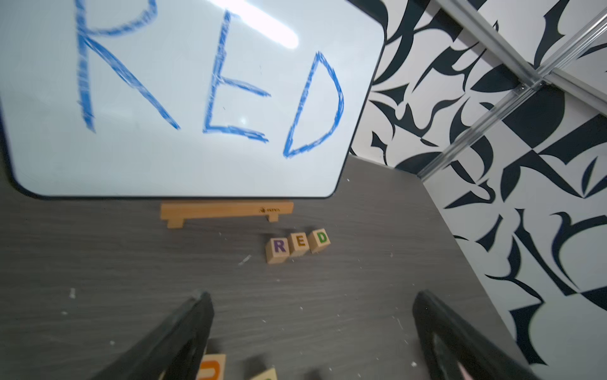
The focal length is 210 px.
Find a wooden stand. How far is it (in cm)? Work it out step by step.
Position in the image: (175, 210)
Endpoints: (160, 214), (290, 213)
Span in the image = sqrt((290 - 160)**2 + (214 - 213)**2) = 130 px
Physical span ~ 19.1 cm
Distance from the camera = focal length * physical span / span in the image = 210 * 19.1 / 130 = 30.9 cm
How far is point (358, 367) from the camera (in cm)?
32.2
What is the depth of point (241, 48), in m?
0.25
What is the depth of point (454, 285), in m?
0.56
